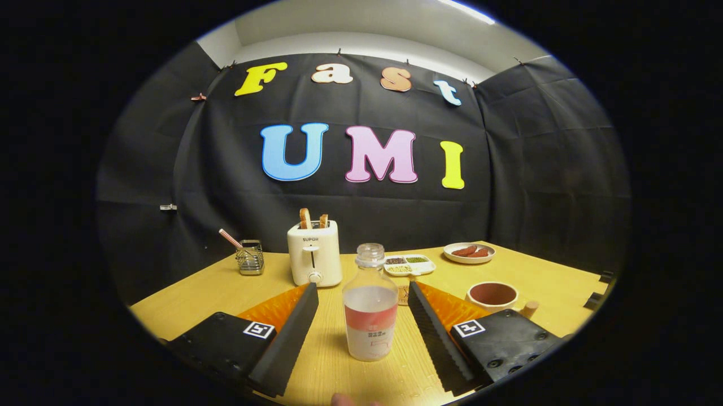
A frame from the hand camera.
What's the depth to the brown-lined cup seen at (492,294), in inches?
Answer: 8.2
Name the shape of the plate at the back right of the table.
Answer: Round
Who is nearer to the camera, the white toaster seen at (314,252) or pixel (391,178)?
Answer: white toaster seen at (314,252)
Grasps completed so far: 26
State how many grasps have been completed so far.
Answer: 26 grasps have been completed so far.
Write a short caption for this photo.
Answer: Gripper reaching for a tabletop bottle
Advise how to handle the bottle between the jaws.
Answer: Grip its sides gently, keeping it upright
